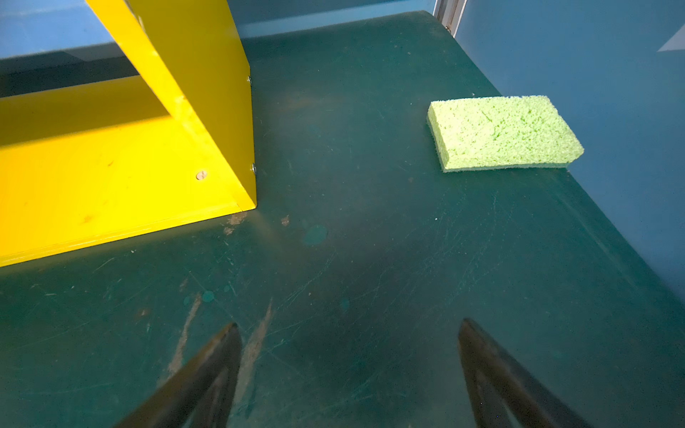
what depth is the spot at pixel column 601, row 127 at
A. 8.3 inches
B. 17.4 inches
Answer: A
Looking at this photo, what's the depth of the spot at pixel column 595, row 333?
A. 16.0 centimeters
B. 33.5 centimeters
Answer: A
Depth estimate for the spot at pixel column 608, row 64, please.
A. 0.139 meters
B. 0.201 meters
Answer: B
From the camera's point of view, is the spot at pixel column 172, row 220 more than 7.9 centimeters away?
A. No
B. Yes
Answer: B
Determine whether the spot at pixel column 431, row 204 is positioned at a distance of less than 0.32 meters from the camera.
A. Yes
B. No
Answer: A
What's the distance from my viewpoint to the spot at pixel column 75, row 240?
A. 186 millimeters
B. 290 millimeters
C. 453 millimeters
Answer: A
